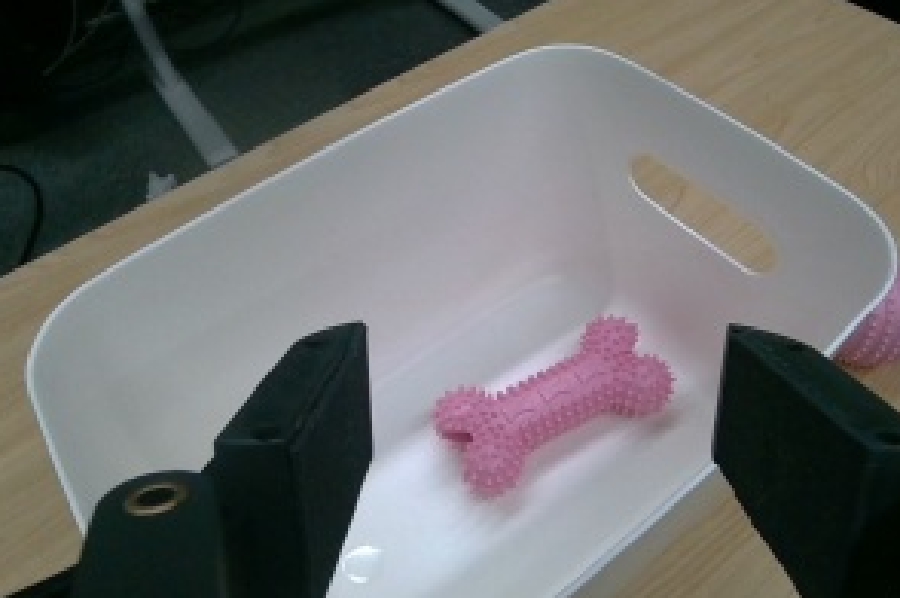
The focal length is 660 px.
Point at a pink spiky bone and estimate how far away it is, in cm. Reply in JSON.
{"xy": [608, 379], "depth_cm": 32.8}
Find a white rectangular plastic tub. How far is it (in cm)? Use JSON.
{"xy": [465, 230], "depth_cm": 34.2}
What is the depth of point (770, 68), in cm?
52.0
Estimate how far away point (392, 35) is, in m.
1.77
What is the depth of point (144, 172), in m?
1.46
